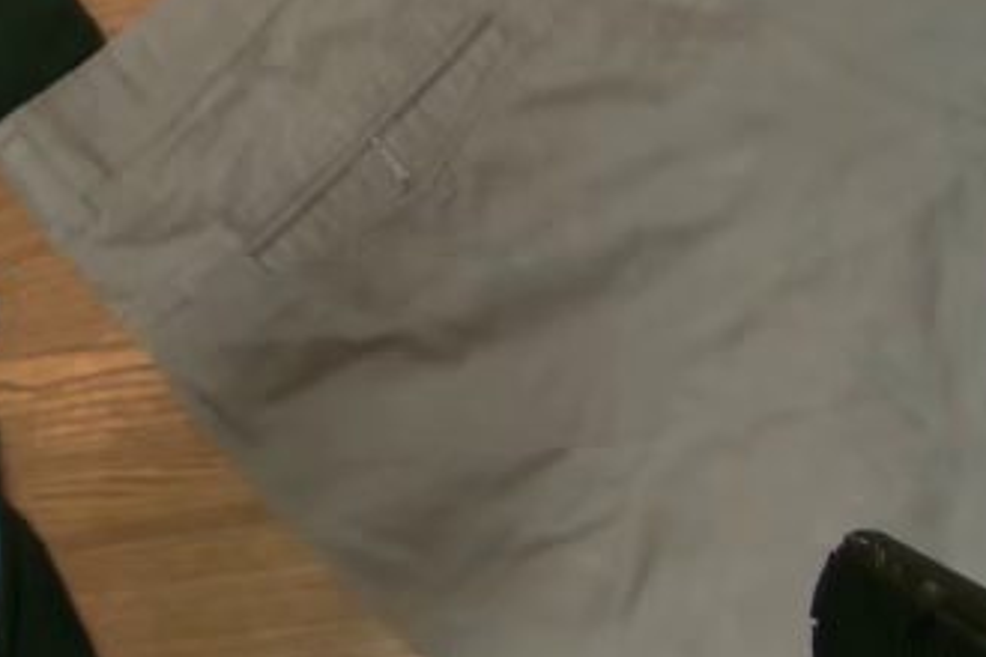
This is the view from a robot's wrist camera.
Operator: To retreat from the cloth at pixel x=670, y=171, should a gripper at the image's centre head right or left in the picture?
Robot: Left.
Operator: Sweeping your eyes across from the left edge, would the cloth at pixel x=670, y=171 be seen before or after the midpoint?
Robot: After.
